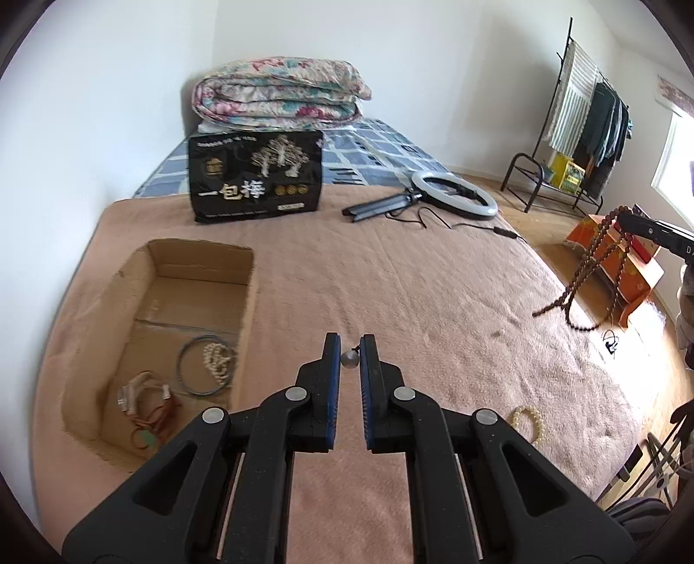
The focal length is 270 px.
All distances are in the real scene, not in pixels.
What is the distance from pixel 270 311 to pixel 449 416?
0.27 m

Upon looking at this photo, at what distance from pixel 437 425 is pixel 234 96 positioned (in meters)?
1.12

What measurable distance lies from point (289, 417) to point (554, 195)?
2947mm

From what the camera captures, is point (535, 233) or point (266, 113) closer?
point (266, 113)

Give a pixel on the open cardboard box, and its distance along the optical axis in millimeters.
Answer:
[130,278], 247 millimeters

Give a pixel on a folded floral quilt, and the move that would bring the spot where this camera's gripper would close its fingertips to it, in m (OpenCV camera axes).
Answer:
(278,93), offset (-0.273, -0.740, 0.727)

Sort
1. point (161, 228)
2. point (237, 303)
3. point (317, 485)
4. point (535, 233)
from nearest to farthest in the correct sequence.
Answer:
1. point (317, 485)
2. point (237, 303)
3. point (161, 228)
4. point (535, 233)

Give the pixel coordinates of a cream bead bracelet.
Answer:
(529, 419)

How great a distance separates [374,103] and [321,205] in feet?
4.19

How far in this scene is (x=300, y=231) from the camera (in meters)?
0.43

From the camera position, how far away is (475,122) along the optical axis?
157.3cm

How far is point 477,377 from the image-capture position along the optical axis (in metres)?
0.28

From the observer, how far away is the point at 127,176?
45.9 cm

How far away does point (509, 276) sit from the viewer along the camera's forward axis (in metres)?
0.44

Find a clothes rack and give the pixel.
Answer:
[581,130]

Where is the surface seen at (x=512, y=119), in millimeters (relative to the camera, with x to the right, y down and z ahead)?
(1311, -1226, 1570)

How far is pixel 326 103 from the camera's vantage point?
95.1 cm

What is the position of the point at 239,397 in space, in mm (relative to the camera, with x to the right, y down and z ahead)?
(-106, 121, 226)

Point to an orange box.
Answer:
[628,271]

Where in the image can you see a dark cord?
[349, 359]

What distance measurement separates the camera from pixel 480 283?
40.7 cm

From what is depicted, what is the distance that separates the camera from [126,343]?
0.22 m

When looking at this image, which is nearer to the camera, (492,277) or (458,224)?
(492,277)
